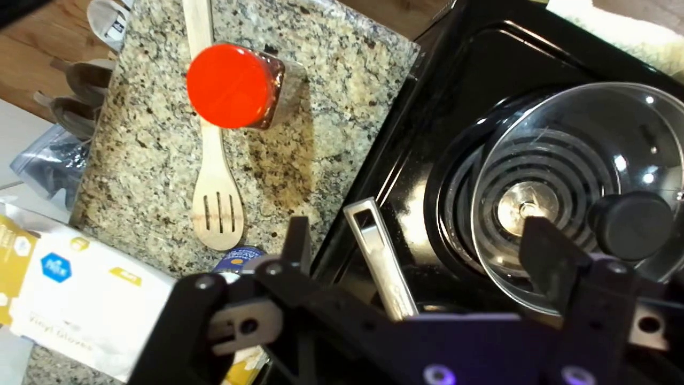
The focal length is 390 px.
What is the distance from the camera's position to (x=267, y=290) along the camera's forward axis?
4.23 inches

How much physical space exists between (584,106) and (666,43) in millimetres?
142

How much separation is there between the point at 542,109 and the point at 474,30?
0.088m

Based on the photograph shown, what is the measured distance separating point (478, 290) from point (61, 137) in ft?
2.606

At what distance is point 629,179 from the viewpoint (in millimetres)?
352

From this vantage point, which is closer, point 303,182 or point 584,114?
point 584,114

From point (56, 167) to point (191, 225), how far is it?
48.5 centimetres

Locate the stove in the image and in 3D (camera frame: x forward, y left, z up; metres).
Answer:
[491, 69], at (0.336, -0.126, 0.107)

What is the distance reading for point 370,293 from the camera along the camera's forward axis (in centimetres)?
40.3

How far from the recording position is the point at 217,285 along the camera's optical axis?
10.6 cm

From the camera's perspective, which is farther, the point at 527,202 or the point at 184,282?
the point at 527,202

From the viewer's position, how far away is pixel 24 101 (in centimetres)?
127.5

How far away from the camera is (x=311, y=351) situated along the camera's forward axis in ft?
0.318

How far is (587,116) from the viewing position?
0.336m

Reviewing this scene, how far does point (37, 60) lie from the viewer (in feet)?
4.073

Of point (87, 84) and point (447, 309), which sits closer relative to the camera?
point (447, 309)

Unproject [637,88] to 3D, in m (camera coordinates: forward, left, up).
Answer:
(0.319, -0.238, 0.086)

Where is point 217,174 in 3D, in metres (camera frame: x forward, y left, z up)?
(0.428, 0.139, 0.022)
